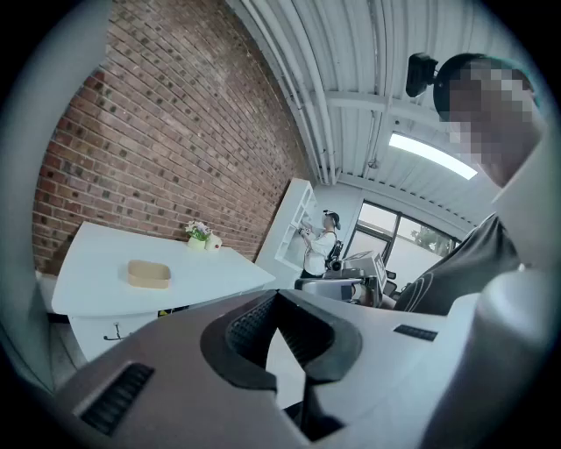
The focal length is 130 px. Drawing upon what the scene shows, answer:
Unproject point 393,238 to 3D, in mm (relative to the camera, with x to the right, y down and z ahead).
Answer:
(2536, 305, 2400)

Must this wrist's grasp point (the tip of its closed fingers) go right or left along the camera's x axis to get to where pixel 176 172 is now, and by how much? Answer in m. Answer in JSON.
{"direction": "left", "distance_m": 0.664}

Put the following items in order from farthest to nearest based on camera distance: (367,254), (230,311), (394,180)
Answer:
1. (394,180)
2. (367,254)
3. (230,311)

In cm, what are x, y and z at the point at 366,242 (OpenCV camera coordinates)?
(193.8, 40.0, 259.8)

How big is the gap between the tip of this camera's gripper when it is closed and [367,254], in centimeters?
16.8

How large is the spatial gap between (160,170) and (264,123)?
103.0 cm

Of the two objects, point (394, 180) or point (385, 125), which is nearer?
point (385, 125)

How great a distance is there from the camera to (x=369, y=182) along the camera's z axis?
2.563 m

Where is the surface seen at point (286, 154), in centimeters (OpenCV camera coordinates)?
(9.3, -92.8, 163.3)

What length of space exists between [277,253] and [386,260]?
2.475 m

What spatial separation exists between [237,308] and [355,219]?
118.36 inches

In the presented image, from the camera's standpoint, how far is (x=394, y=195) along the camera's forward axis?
2.328 m

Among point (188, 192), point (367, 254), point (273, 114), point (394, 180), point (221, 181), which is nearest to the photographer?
point (367, 254)

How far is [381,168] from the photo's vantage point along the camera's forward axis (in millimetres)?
2076

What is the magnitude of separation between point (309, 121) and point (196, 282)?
205.3 cm

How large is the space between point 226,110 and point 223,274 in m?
1.175

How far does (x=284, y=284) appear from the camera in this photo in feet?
5.138

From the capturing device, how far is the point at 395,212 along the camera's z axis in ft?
8.067

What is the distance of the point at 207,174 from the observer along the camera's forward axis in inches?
34.56

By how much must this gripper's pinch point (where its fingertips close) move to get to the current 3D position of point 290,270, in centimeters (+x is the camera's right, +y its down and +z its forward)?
(13.2, 51.9, 146.8)

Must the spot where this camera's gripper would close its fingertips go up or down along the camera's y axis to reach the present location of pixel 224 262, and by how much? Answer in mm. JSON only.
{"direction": "down", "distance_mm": 228}

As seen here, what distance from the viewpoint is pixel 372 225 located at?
2606 millimetres

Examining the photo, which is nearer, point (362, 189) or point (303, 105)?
point (303, 105)

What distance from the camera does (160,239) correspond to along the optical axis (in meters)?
0.685

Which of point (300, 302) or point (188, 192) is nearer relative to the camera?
point (300, 302)

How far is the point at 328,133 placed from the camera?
1.494 meters

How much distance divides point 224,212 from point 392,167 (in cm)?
284.5
